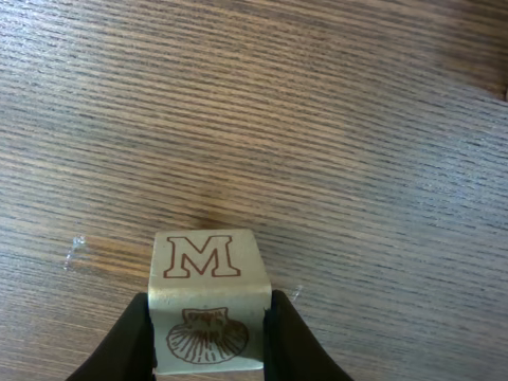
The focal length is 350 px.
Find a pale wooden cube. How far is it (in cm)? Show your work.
Pixel: (210, 291)
Edges: (148, 303), (270, 297)
Size in the image = √((270 − 148)² + (303 − 297)²) = 122 px
True size ≈ 3.1 cm
Distance = focal length × true size ÷ size in the image = 350 × 3.1 ÷ 122 = 8.9 cm
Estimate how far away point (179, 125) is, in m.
0.116
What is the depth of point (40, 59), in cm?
11.0
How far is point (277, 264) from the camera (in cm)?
13.3
